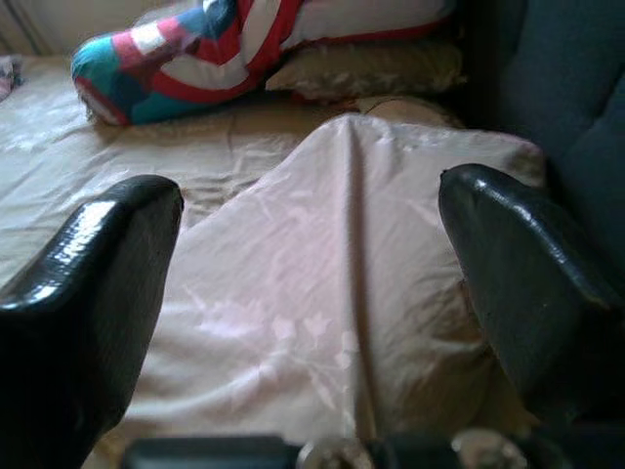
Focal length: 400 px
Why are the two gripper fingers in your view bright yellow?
They aren't yellow; they're black.
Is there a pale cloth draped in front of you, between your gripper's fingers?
Yes, a pale cloth is draped there.
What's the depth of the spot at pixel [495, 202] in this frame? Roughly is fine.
Around 8 cm.
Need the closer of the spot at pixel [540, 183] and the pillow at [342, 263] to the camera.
The pillow at [342, 263].
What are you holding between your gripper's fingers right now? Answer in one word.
Nothing
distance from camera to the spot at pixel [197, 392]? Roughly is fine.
Around 30 cm.
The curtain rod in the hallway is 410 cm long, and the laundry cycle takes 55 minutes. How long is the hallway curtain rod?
410 cm
